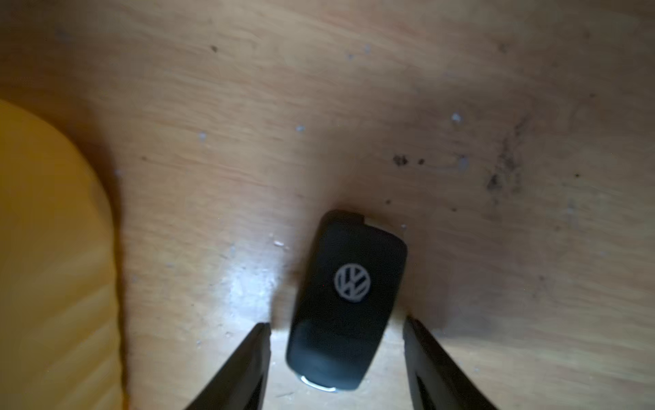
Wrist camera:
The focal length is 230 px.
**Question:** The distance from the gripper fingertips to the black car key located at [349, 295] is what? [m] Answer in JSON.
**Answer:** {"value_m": 0.029}

